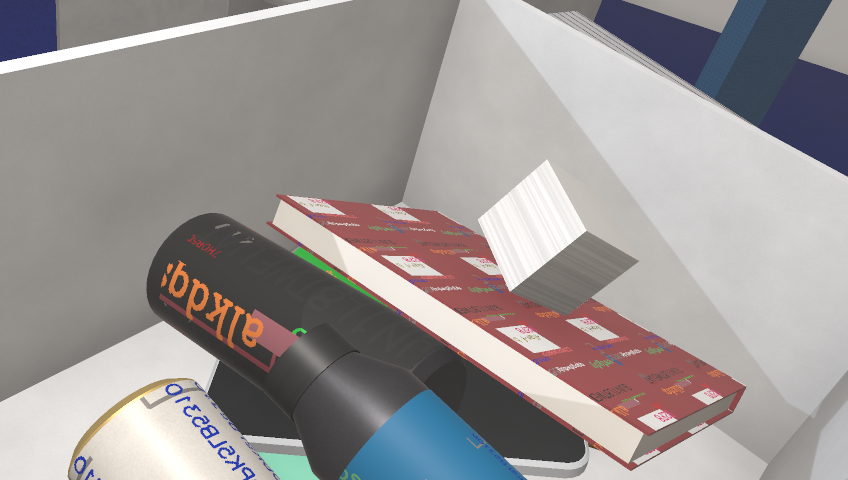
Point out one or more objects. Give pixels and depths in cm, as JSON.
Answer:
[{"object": "bottle", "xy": [374, 417], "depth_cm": 23.0}, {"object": "cube", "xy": [556, 240], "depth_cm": 30.3}]

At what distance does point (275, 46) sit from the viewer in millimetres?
377

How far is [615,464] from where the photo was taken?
0.43m

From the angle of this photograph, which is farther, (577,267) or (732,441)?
(732,441)

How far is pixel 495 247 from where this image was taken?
1.060 feet

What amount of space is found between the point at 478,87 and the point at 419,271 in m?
0.21

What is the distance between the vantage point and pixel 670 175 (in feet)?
1.43

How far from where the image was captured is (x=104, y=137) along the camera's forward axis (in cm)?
32.8

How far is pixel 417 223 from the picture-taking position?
0.39 m

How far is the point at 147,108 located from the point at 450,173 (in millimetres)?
237

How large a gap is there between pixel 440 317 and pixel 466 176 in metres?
0.24

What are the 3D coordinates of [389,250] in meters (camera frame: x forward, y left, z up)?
(0.325, 0.014, -0.004)

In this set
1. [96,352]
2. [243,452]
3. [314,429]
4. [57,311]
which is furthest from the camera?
[96,352]

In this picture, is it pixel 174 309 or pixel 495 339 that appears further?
pixel 174 309

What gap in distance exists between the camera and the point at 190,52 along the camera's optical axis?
0.34 metres

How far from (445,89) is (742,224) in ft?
0.65

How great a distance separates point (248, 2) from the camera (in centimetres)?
222.3

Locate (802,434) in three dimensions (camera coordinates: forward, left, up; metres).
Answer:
(0.404, -0.190, -0.098)
